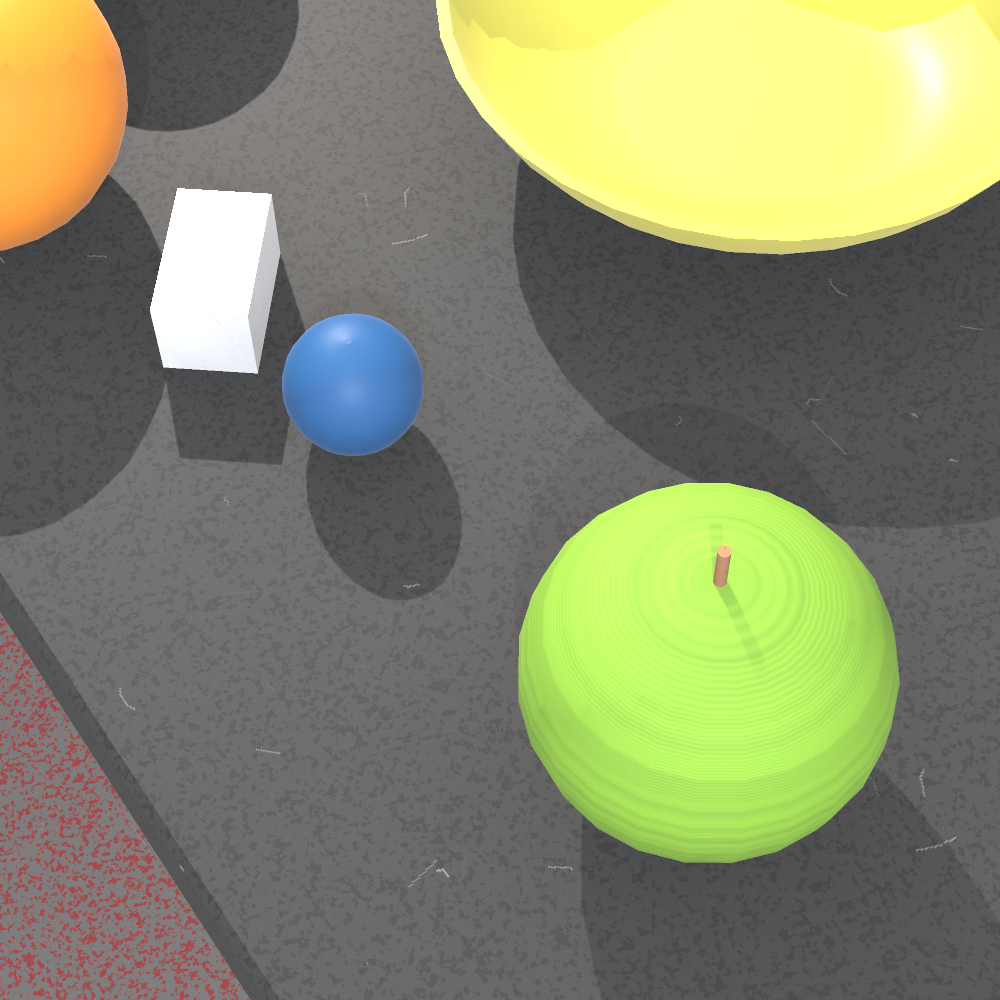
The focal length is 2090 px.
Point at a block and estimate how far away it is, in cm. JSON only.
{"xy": [216, 281], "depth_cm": 47.6}
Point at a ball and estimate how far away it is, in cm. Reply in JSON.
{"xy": [353, 384], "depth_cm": 45.1}
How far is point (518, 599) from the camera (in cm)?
45.4
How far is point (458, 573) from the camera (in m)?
0.458
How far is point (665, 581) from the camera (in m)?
0.378
